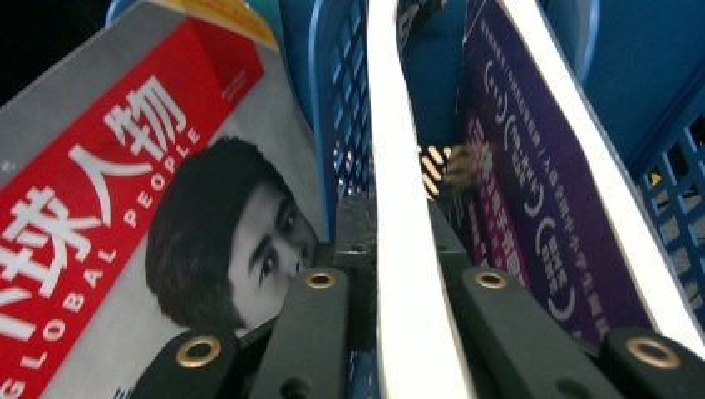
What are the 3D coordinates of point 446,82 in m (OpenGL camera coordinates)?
(0.056, 0.069, -0.212)

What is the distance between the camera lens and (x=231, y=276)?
194mm

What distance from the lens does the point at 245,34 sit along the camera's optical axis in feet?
0.598

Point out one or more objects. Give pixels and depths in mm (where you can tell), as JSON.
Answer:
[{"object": "blue mesh divider", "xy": [341, 107]}, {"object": "purple magazine", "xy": [524, 192], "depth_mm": 100}]

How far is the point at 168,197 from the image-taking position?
164 millimetres

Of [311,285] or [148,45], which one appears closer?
[311,285]

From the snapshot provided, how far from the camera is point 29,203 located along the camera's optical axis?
0.394 feet

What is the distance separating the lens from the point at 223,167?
192mm

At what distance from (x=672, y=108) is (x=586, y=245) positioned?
0.593 feet

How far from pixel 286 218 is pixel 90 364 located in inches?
4.99

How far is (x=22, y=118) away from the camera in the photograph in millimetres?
117

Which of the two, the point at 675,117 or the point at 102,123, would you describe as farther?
the point at 675,117

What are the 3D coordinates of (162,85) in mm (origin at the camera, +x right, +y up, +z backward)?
(-82, 49, -156)

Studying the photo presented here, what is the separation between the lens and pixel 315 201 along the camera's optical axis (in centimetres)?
26.7

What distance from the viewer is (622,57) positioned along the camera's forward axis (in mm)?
178

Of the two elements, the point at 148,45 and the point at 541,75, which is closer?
the point at 541,75

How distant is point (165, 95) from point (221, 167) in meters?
0.046

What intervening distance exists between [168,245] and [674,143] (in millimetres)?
259
